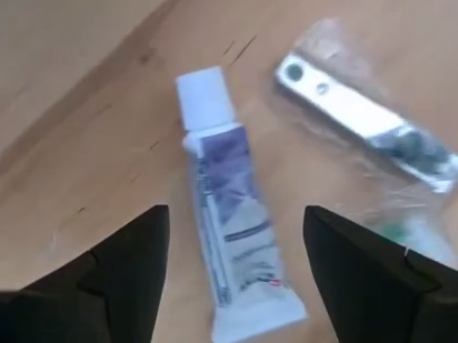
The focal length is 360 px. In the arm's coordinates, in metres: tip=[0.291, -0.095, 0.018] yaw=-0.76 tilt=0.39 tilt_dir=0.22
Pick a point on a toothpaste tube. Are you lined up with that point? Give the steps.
Toothpaste tube: pixel (229, 214)
Where the gripper would land: (230, 219)
Error right in the picture ≈ -0.001 m
Error up in the picture ≈ 0.001 m
Picture right, in the arm's axes = (cos(yaw), sin(yaw)) = (cos(-0.76), sin(-0.76)) = (0.725, -0.689)
Picture up, in the arm's axes = (-sin(yaw), cos(yaw)) = (0.689, 0.725)
Move = error right * picture right + error up * picture up = -0.001 * (0.725, -0.689) + 0.001 * (0.689, 0.725) = (0.000, 0.001) m
Goal = tip + move = (0.291, -0.095) + (0.000, 0.001) = (0.291, -0.094) m
Distance to move = sqrt(0.000^2 + 0.001^2) = 0.001 m
Lined up (within 0.02 m)? 0.001 < 0.02, so yes
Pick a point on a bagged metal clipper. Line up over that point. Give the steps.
Bagged metal clipper: pixel (365, 125)
Where the gripper would land: (230, 219)
Error right in the picture ≈ 0.052 m
Error up in the picture ≈ 0.030 m
Picture right, in the arm's axes = (cos(yaw), sin(yaw)) = (cos(-0.76), sin(-0.76)) = (0.725, -0.689)
Picture up, in the arm's axes = (-sin(yaw), cos(yaw)) = (0.689, 0.725)
Move = error right * picture right + error up * picture up = 0.052 * (0.725, -0.689) + 0.030 * (0.689, 0.725) = (0.058, -0.014) m
Goal = tip + move = (0.291, -0.095) + (0.058, -0.014) = (0.349, -0.109) m
Distance to move = sqrt(0.058^2 + (-0.014)^2) = 0.060 m
Already lined up (within 0.02 m)? 0.060 >= 0.02, so no
